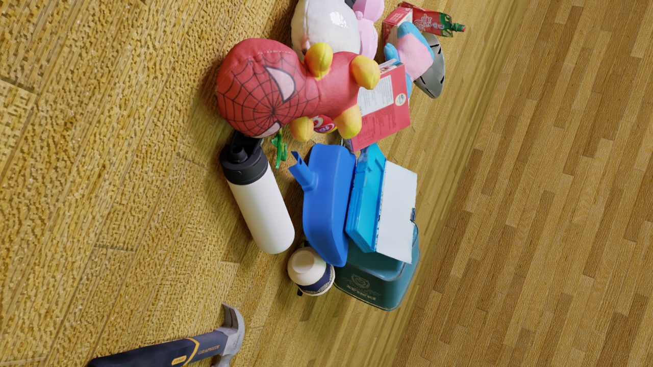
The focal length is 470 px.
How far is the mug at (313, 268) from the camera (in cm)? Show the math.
Edge pixels: (290, 255), (327, 290)
Actual span across the view ≈ 10.5 cm
Span in the image = √((327 - 290)² + (290 - 255)²) = 51 px
Depth = focal length × actual span / span in the image = 470 × 10.5 / 51 = 96.8 cm
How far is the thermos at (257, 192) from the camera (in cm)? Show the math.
Edge pixels: (234, 131), (279, 253)
Actual span across the view ≈ 20.1 cm
Span in the image = √((279 - 234)² + (253 - 131)²) = 130 px
Depth = focal length × actual span / span in the image = 470 × 20.1 / 130 = 72.7 cm
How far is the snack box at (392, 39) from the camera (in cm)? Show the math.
Edge pixels: (409, 8), (408, 97)
Actual span across the view ≈ 20.9 cm
Span in the image = √((409 - 408)² + (97 - 8)²) = 89 px
Depth = focal length × actual span / span in the image = 470 × 20.9 / 89 = 110.4 cm
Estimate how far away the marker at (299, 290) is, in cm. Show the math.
Edge pixels: (307, 242), (299, 296)
Actual span across the view ≈ 12.1 cm
Span in the image = √((307 - 299)² + (296 - 242)²) = 55 px
Depth = focal length × actual span / span in the image = 470 × 12.1 / 55 = 103.4 cm
